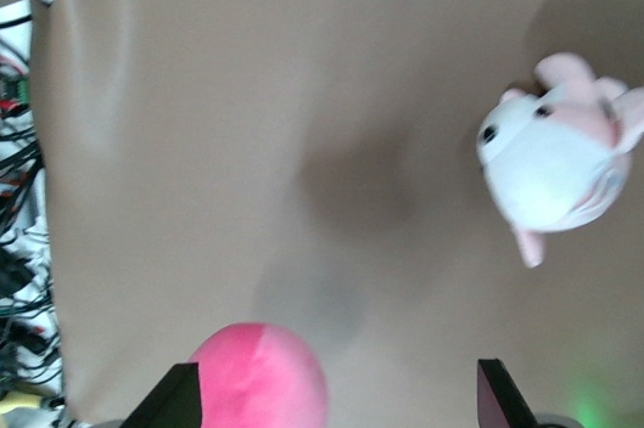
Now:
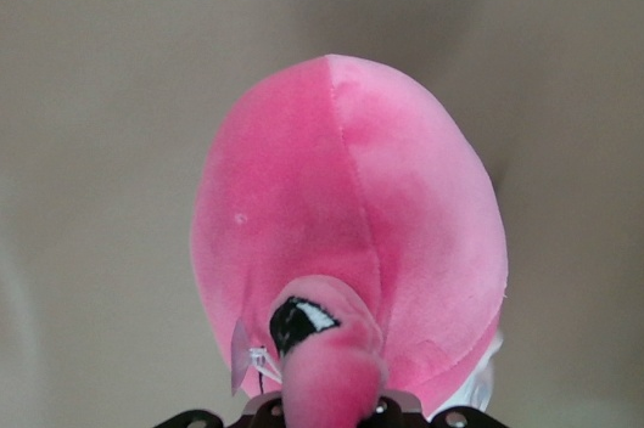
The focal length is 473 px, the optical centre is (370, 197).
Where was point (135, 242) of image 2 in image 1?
out of view
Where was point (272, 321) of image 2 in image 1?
moved
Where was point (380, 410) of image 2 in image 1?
on the gripper
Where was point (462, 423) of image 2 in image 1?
on the gripper
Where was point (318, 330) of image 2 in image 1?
moved
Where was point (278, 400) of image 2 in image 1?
on the gripper
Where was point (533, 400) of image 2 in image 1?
[620, 284]
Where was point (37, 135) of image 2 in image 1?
out of view
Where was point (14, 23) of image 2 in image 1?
out of view
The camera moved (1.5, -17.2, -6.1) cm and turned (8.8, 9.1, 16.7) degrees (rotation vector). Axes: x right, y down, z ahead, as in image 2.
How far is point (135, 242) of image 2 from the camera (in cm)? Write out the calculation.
Match in image 1: out of view, so can't triangulate
Depth by eye ≈ 48.0 cm
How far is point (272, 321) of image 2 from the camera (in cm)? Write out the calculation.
Match in image 1: it moved, so can't triangulate
Depth by eye ≈ 15.5 cm
